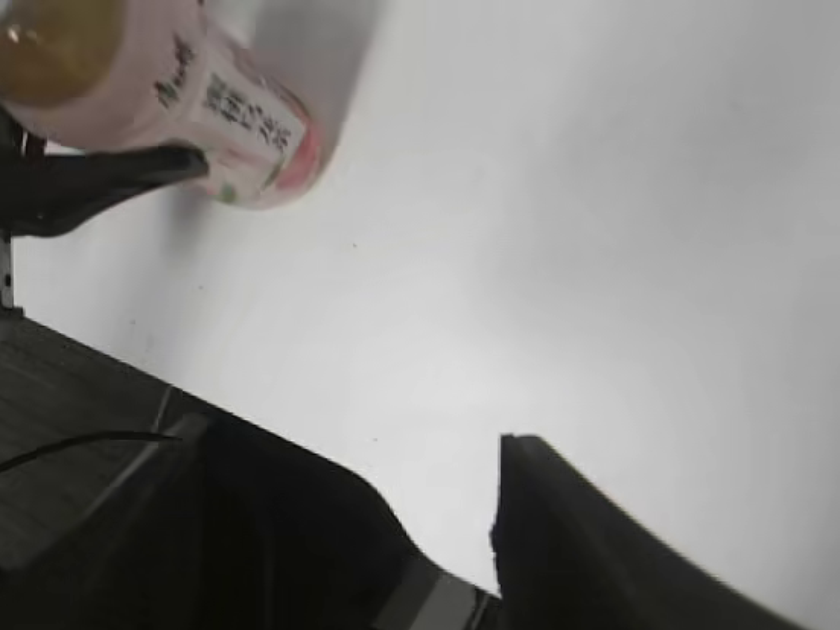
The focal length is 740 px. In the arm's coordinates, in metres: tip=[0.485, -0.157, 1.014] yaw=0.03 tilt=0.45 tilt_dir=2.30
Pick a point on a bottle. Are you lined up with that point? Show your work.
Bottle: at (95, 75)
Where the gripper would land: (493, 348)
Gap right in the picture ≈ -0.085 m
Gap up in the picture ≈ 0.087 m
Picture right, in the arm's axes = (cos(yaw), sin(yaw)) = (cos(0.03), sin(0.03)) = (1.000, 0.030)
Picture up, in the arm's axes = (-sin(yaw), cos(yaw)) = (-0.030, 1.000)
Move = gap right · picture right + gap up · picture up = -0.085 · (1.000, 0.030) + 0.087 · (-0.030, 1.000) = (-0.088, 0.084) m
New position = tip + move = (0.485, -0.157) + (-0.088, 0.084) = (0.397, -0.073) m
Distance to move = √((-0.088)² + 0.084²) = 0.122 m
Lined up (within 0.02 m)? 0.122 ≥ 0.02, so no
